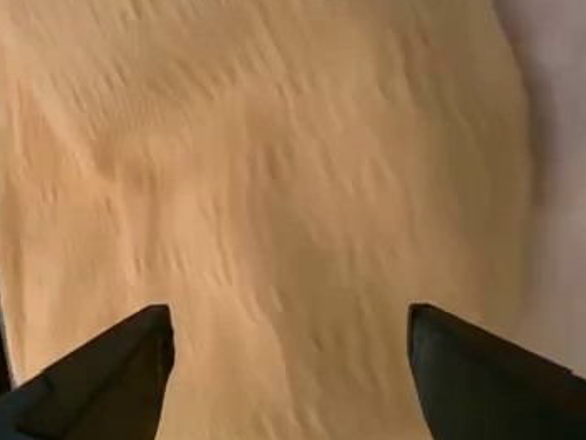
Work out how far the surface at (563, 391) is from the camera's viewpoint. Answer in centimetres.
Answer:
7.0 centimetres
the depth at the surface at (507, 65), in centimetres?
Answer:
15.9 centimetres
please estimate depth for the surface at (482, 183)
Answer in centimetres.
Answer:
15.9 centimetres
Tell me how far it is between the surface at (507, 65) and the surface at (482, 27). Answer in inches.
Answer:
0.5 inches
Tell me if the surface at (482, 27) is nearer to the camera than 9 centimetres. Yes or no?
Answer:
no
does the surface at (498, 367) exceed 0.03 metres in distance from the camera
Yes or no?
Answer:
yes
